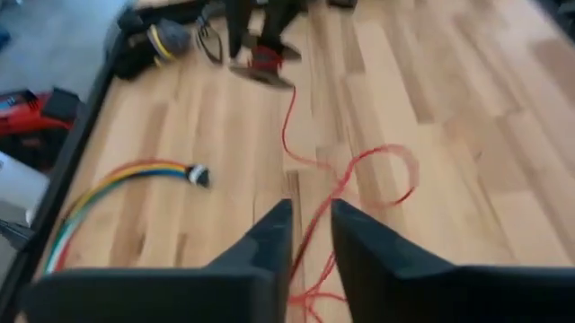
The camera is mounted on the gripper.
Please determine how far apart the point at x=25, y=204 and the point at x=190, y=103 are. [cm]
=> 142.0
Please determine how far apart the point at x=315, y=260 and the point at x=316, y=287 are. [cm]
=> 2.7
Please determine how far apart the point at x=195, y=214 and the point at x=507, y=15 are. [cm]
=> 55.6
